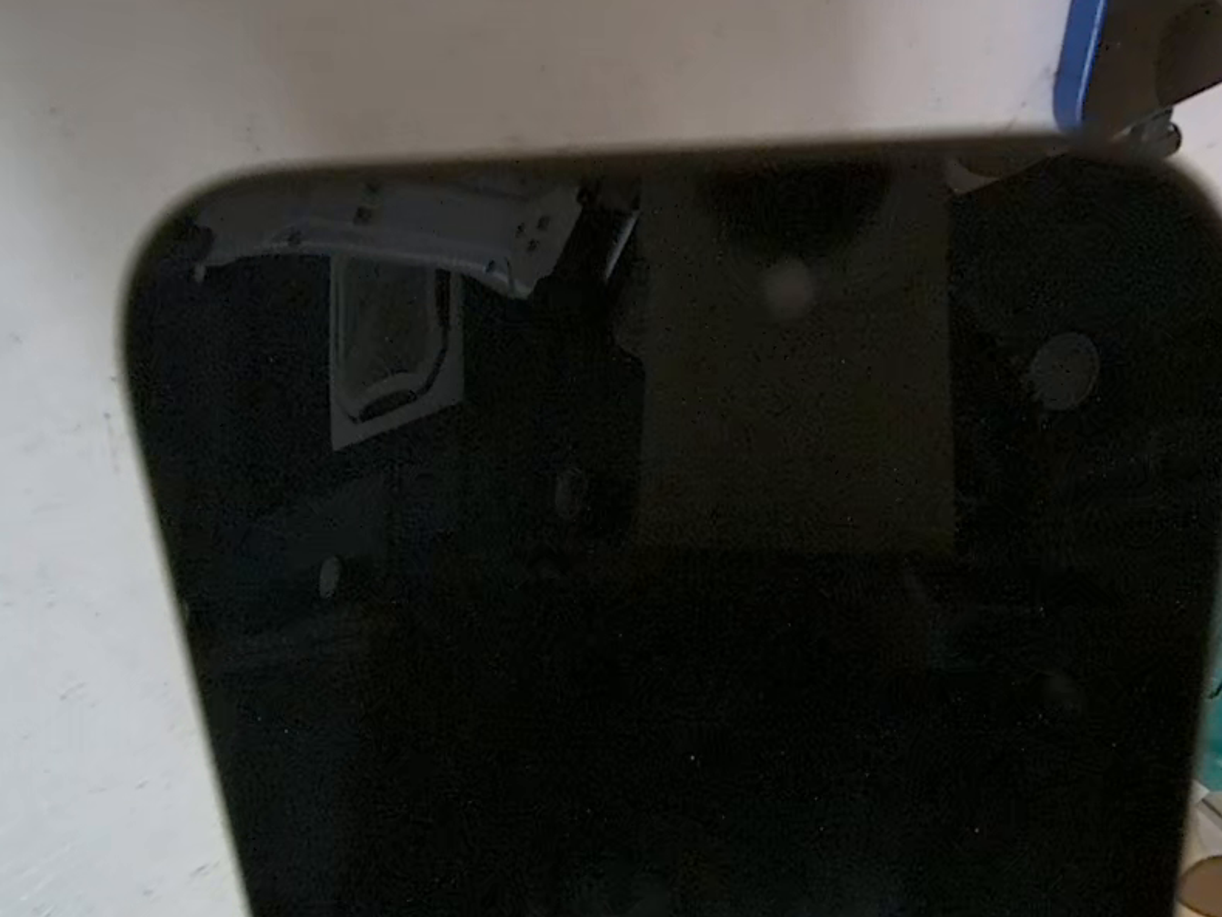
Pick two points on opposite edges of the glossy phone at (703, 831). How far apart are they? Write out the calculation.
Physical size ≈ 7.2 cm
Endpoints: (231, 831), (1185, 831)
Size in pixels = 1185 - 231 = 954 px
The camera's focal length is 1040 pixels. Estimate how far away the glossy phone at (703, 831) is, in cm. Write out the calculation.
Depth = focal length * physical size / size in pixels = 1040 * 7.2 / 954 = 7.8 cm
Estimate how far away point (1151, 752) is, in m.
0.07
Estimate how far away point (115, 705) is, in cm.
16.6
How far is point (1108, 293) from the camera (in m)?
0.07
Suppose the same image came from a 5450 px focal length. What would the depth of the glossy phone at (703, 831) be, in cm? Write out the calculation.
Depth = focal length * physical size / size in pixels = 5450 * 7.2 / 954 = 41.1 cm
